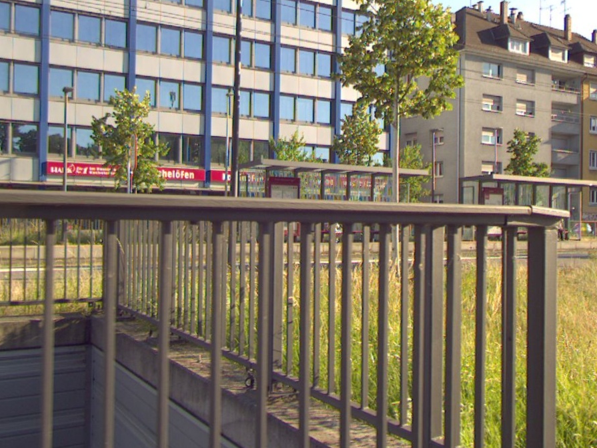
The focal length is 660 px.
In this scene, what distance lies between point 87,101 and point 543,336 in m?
36.4

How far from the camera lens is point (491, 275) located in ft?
6.74

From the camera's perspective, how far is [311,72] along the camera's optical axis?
156 feet

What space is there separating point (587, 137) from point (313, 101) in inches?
1239

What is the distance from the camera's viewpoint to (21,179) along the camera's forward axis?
120 feet

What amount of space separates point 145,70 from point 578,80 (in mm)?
43054

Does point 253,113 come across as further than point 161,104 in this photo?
Yes

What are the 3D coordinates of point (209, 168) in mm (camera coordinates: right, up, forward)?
(-5855, 3526, 43133)

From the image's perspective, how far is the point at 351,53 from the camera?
10148 millimetres

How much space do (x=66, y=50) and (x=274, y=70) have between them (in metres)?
14.0

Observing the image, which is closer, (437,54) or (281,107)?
(437,54)

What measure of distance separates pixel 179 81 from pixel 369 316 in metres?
39.0

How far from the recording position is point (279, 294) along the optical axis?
3.50 m

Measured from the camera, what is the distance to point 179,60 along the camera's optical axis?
4208 centimetres

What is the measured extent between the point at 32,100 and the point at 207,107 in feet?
35.8

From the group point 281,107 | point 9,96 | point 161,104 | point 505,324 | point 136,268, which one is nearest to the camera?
point 136,268

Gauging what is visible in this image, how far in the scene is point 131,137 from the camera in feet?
67.7

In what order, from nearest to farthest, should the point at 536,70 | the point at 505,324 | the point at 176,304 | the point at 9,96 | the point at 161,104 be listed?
the point at 176,304 → the point at 505,324 → the point at 9,96 → the point at 161,104 → the point at 536,70

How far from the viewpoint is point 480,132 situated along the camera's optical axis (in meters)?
57.3

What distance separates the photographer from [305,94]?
156 ft

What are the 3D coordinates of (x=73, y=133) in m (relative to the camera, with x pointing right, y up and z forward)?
(-15.33, 5.92, 44.41)

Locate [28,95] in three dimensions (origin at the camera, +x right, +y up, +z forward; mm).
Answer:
(-15537, 7068, 37352)

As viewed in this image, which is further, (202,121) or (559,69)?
(559,69)
